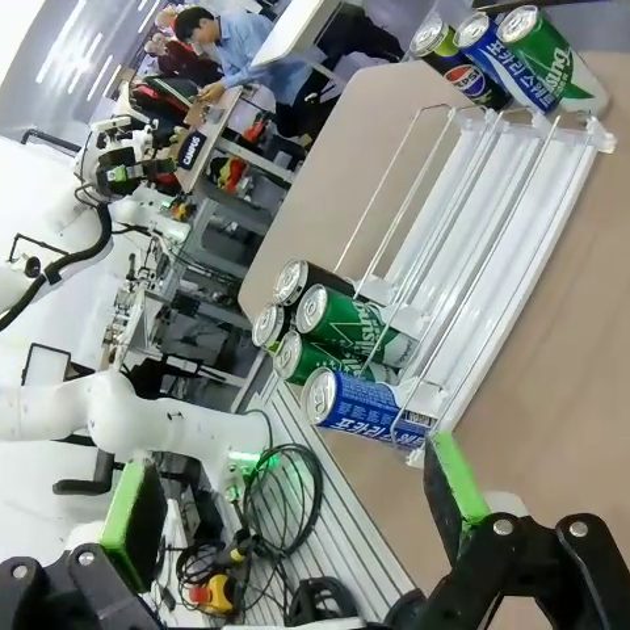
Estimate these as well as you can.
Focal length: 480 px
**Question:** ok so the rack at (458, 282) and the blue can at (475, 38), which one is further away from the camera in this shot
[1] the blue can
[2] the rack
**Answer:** 2

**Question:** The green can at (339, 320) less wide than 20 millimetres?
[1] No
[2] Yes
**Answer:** 1

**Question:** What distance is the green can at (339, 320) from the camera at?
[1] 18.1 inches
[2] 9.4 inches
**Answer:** 1

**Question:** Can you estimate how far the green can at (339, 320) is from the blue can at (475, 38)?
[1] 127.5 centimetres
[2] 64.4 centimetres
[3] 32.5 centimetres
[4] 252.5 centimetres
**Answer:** 3

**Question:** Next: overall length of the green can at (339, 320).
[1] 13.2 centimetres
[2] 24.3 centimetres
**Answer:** 1

